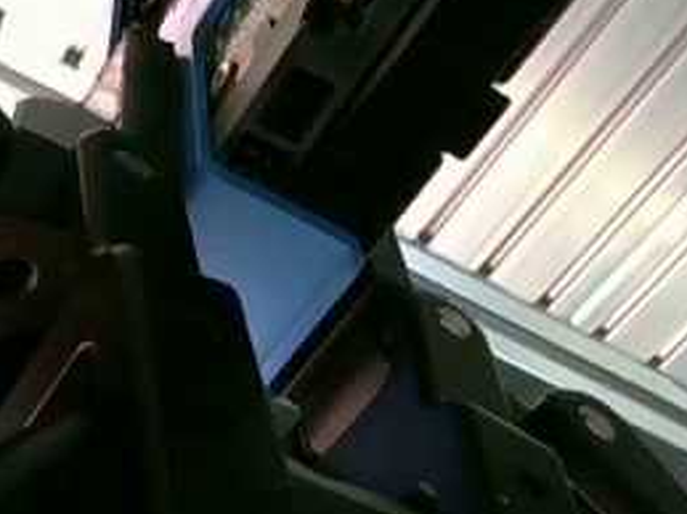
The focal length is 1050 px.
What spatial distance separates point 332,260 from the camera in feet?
0.441

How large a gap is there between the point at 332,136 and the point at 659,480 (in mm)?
54

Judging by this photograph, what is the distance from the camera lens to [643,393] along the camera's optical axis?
0.623 m

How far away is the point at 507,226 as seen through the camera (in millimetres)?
548

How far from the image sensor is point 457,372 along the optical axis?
0.122 meters

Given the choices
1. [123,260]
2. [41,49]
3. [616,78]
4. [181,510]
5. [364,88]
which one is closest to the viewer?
[181,510]

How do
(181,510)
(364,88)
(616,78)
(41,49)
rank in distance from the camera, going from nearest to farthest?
(181,510), (364,88), (41,49), (616,78)

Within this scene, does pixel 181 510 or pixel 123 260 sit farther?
pixel 123 260

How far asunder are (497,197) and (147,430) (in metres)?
0.469

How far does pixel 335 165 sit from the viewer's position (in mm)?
133

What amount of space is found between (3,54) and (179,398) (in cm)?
41.2

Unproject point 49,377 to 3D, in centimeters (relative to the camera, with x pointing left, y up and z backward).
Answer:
(2.8, -1.2, -9.8)

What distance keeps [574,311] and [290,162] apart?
18.49 inches

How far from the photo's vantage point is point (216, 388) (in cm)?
8.7

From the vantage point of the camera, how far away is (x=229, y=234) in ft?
0.428

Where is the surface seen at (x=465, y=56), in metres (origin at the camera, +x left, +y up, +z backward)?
(-0.014, 0.024, -0.127)

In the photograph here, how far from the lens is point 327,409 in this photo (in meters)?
0.132

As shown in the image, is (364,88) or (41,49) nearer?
(364,88)

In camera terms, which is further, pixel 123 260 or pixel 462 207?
pixel 462 207

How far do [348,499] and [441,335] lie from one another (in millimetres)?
37

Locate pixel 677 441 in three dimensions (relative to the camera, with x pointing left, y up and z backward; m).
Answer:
(-0.187, -0.105, -0.640)

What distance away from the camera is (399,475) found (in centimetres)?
11.1

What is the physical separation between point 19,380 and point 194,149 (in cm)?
3.9
